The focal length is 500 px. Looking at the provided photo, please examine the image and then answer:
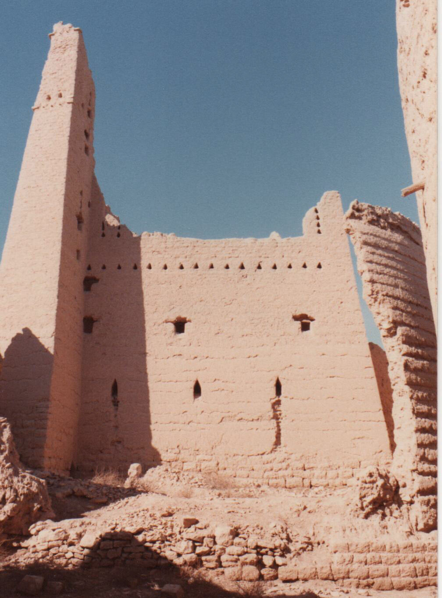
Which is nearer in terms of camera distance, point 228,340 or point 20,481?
point 20,481

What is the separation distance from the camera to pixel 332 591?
5.98m

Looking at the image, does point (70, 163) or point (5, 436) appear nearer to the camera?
point (5, 436)

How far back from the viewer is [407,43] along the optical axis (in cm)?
383

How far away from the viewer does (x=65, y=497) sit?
827 centimetres

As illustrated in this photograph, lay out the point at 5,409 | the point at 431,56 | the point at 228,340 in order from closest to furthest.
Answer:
1. the point at 431,56
2. the point at 5,409
3. the point at 228,340

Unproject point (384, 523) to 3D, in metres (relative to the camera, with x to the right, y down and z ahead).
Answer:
(2.28, 3.15, 7.03)

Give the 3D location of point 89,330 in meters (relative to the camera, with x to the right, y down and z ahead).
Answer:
(-3.16, 0.76, 12.12)

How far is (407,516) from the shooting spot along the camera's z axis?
7203 mm

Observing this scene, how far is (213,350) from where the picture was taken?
11.4m

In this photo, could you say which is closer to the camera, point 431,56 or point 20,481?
point 431,56

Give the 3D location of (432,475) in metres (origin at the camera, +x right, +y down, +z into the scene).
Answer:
(3.17, 2.65, 7.54)

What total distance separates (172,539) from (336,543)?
2.17m

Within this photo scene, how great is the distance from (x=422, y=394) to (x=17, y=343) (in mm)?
7609

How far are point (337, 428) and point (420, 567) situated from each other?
398cm

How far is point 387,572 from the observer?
6410 millimetres

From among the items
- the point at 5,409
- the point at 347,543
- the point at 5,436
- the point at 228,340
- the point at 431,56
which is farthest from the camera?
the point at 228,340

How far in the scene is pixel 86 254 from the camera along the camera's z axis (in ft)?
41.1

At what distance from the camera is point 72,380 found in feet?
35.5

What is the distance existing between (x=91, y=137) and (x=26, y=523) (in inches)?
392

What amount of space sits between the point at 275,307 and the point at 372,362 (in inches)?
96.1

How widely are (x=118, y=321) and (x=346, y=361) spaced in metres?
5.32

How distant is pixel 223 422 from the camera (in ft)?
35.2
